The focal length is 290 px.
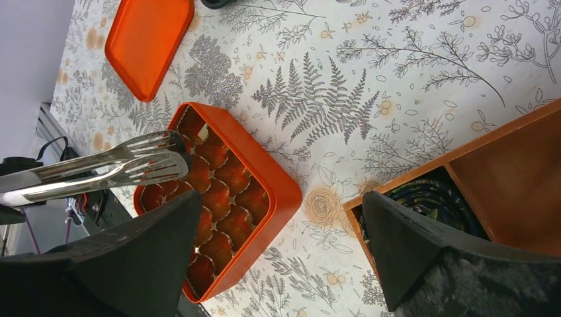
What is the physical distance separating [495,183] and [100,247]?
0.27 metres

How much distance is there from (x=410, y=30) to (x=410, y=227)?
0.24 m

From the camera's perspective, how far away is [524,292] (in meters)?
0.05

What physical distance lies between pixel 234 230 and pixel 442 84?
257mm

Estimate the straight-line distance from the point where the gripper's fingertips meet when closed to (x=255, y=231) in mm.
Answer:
152

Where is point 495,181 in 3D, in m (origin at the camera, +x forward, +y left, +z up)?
(0.231, -0.173, -0.016)

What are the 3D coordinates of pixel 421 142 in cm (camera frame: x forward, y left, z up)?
(26.2, -12.7, 1.8)

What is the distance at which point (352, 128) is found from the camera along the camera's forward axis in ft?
0.97

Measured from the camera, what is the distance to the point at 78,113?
2.065 feet

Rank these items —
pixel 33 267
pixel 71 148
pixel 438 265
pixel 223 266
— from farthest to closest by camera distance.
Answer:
pixel 71 148
pixel 223 266
pixel 438 265
pixel 33 267

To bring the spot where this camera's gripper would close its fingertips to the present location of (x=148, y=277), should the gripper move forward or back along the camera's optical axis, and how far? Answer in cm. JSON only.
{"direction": "back", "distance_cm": 5.7}

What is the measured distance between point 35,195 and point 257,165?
8.23 inches

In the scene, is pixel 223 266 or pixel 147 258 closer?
pixel 147 258

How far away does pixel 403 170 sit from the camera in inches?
10.63

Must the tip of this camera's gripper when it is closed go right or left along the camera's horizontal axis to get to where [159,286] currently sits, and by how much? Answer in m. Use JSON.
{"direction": "left", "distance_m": 0.043}

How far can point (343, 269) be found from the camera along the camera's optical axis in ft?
0.99

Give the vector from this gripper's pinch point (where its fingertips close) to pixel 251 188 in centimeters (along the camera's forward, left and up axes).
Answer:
(17.0, 3.5, -1.2)

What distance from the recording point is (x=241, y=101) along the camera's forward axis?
378mm

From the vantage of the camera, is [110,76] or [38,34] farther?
[38,34]

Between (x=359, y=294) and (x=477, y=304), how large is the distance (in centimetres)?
25.5

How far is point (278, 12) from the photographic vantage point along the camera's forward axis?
34.6 cm

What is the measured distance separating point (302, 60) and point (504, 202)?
23.8 cm

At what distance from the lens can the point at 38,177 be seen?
0.881ft

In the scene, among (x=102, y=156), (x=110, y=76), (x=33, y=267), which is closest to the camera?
(x=33, y=267)

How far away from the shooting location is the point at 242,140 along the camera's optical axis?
339 mm

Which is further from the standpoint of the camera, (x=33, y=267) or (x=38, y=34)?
(x=38, y=34)

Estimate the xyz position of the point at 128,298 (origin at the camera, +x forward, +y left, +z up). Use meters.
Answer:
(0.081, 0.044, -0.039)
